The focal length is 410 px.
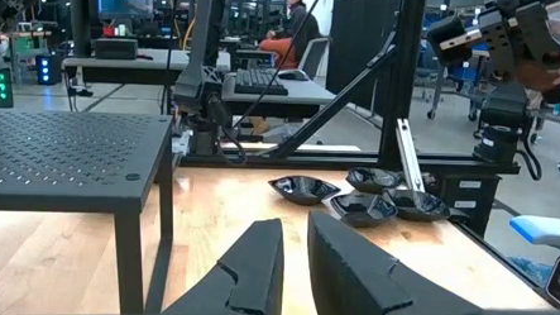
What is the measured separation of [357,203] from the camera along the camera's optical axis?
1.954 feet

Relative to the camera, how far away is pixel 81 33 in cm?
110.9

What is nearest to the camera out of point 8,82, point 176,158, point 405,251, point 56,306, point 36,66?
point 56,306

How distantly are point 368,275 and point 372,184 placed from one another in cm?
62.8

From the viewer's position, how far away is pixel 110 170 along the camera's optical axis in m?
0.275

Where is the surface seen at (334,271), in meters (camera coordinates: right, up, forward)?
(0.011, -0.022, 0.081)

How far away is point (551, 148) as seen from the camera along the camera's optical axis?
12.787ft

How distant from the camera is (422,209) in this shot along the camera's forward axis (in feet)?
1.972

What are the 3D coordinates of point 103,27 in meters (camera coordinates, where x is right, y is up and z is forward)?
(-0.492, 0.362, 1.101)

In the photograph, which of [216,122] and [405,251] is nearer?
[405,251]

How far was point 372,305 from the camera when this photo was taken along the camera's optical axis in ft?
0.209

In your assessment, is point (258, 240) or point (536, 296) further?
point (536, 296)

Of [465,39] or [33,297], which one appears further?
[465,39]

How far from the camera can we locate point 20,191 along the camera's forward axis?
0.756 ft

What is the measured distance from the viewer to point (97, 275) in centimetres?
41.0

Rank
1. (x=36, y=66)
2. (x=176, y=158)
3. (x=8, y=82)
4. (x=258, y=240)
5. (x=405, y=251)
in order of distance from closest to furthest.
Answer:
(x=258, y=240) → (x=405, y=251) → (x=176, y=158) → (x=8, y=82) → (x=36, y=66)

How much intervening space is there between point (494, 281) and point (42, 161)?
1.518 feet

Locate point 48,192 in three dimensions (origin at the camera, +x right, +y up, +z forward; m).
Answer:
(-0.137, -0.021, 0.233)

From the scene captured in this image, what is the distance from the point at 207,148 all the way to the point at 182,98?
4.22 inches

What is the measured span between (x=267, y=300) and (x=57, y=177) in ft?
0.778

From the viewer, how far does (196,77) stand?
2.313 feet

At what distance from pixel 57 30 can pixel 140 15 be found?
11.435 ft

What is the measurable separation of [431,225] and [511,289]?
14.5cm
